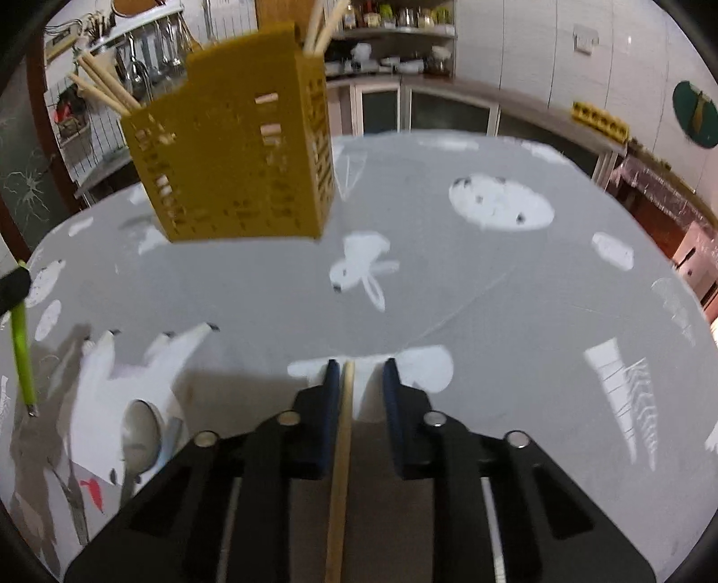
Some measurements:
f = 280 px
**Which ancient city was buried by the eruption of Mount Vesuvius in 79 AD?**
Pompeii

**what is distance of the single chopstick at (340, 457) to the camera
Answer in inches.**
4 inches or so.

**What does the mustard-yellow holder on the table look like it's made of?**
It seems to be made of plastic.

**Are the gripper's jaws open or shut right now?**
The gripper is partly open, with a gap between its two black fingertips.

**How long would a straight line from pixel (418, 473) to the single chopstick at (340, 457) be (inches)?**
About 2 inches apart.

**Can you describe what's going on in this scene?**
A black gripper is reaching over a grey table covered with white cartoon-like animal and plant designs, with a thin wooden stick between its fingers. A mustard-yellow holder with sticks poking out of it stands toward the far side, and a spoon lies on the left. Behind the table is a kitchen with hanging utensils, a long counter and white tiled walls.

